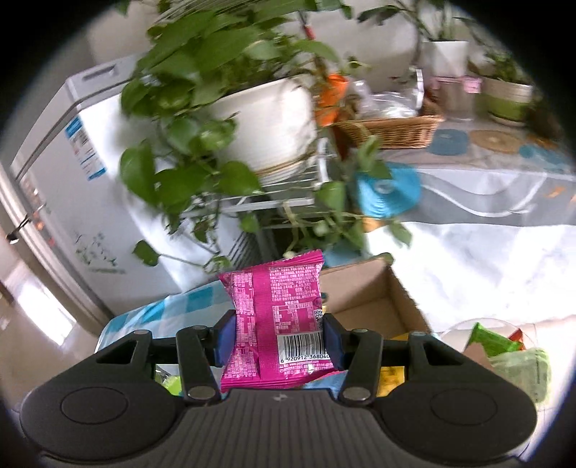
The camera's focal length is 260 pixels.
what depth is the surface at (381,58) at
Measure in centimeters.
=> 49.3 centimeters
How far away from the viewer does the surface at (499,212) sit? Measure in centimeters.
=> 32.4 centimeters
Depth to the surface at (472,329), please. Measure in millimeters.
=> 401 millimeters
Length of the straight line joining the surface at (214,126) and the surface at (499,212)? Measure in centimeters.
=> 43.9 centimeters
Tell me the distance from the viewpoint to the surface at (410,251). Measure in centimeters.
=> 43.3 centimeters
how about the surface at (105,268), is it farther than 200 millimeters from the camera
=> yes
